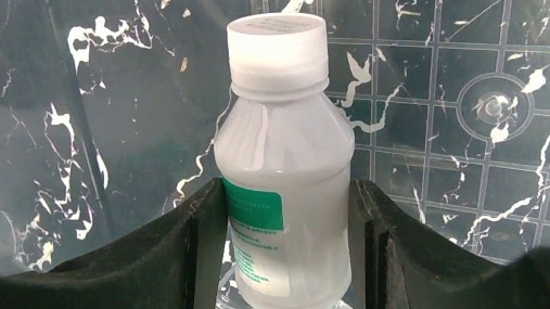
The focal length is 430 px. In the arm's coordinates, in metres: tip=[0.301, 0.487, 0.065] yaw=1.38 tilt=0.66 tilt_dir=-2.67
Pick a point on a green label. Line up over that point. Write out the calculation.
Green label: pixel (255, 209)
Where the gripper would land: (290, 186)
Offset right in the image ~ 0.000 m
Offset up in the image ~ 0.004 m
Image right, in the arm's axes = (cos(yaw), sin(yaw)) = (cos(1.38), sin(1.38)) = (0.190, 0.982)
Image up, in the arm's axes = (-sin(yaw), cos(yaw)) = (-0.982, 0.190)
Move = offset right * image right + offset up * image up = 0.000 * (0.190, 0.982) + 0.004 * (-0.982, 0.190) = (-0.004, 0.001) m
New position = tip + move = (0.301, 0.487) + (-0.004, 0.001) = (0.297, 0.488) m
Length of the move = sqrt((-0.004)**2 + 0.001**2) = 0.004 m
Already lined up (within 0.02 m)? 0.004 < 0.02, so yes
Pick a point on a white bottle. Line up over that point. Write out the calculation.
White bottle: pixel (284, 140)
Where the gripper would land: (290, 186)
Offset right in the image ~ 0.008 m
Offset up in the image ~ 0.026 m
Image right, in the arm's axes = (cos(yaw), sin(yaw)) = (cos(1.38), sin(1.38)) = (0.190, 0.982)
Image up, in the arm's axes = (-sin(yaw), cos(yaw)) = (-0.982, 0.190)
Move = offset right * image right + offset up * image up = 0.008 * (0.190, 0.982) + 0.026 * (-0.982, 0.190) = (-0.024, 0.013) m
New position = tip + move = (0.301, 0.487) + (-0.024, 0.013) = (0.277, 0.500) m
Length of the move = sqrt((-0.024)**2 + 0.013**2) = 0.027 m
Already lined up (within 0.02 m)? 0.027 >= 0.02, so no
